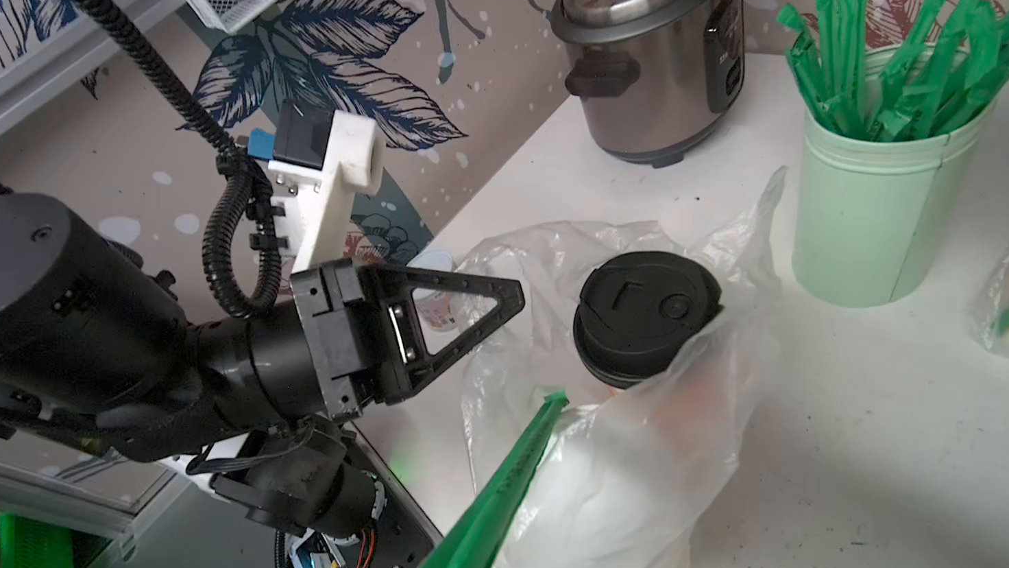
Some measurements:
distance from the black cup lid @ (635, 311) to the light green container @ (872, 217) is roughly eight inches
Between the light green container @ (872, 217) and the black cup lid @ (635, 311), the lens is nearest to the black cup lid.
